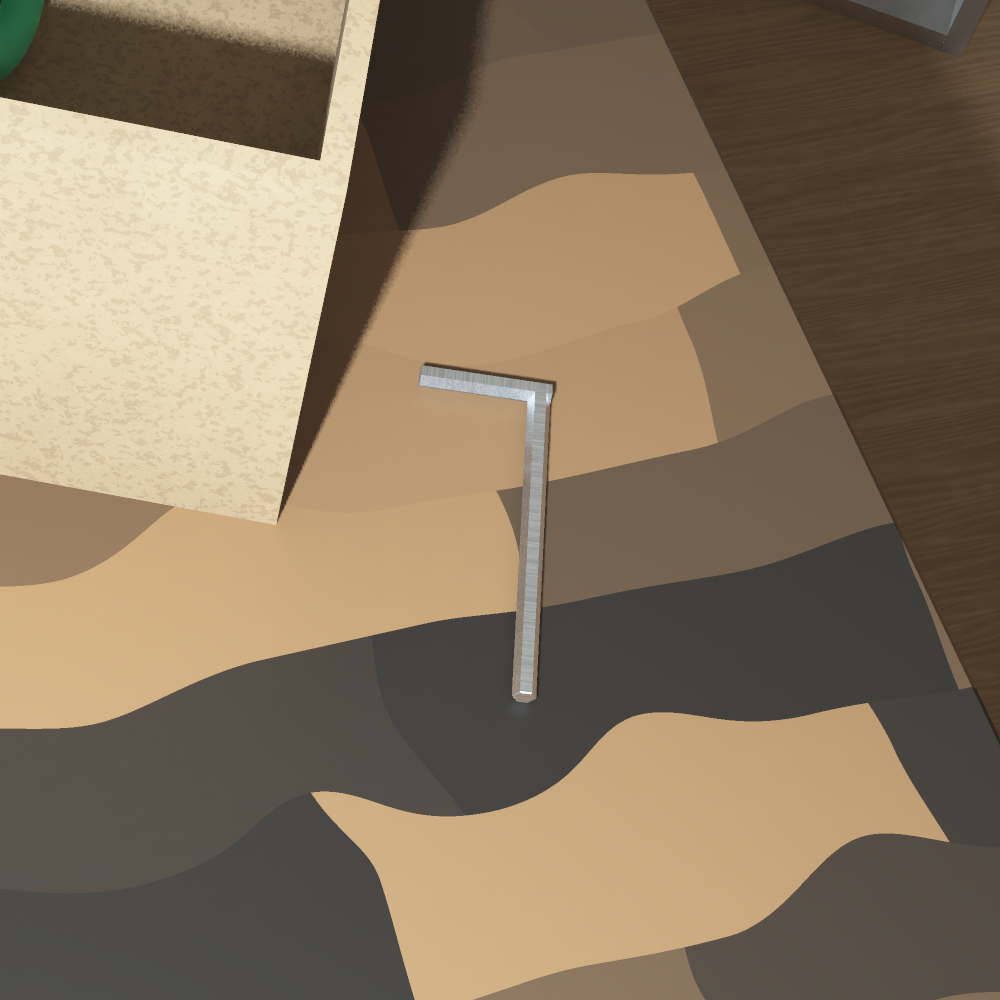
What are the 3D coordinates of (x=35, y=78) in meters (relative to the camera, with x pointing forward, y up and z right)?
(0.623, 0.103, -0.113)

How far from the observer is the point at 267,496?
1.848 feet

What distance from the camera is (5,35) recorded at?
0.613 m

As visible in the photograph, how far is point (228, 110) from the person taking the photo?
629mm

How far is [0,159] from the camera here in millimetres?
475

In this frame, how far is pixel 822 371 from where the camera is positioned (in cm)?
62.5

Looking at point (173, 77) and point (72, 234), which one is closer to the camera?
point (72, 234)

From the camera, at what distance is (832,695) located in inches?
22.68

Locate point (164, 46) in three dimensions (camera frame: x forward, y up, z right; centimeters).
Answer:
(63.6, 11.3, -8.3)

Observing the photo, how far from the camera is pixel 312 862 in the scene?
1.744ft

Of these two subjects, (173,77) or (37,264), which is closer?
(37,264)

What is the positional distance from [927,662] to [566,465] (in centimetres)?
9.4

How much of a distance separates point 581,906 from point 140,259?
16.3 cm

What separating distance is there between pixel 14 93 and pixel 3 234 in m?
0.136

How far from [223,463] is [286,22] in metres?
0.147

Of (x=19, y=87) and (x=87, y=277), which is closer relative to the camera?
(x=87, y=277)

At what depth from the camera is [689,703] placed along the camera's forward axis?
0.568 m

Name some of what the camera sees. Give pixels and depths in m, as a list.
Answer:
- hex key (530, 505): 0.582 m
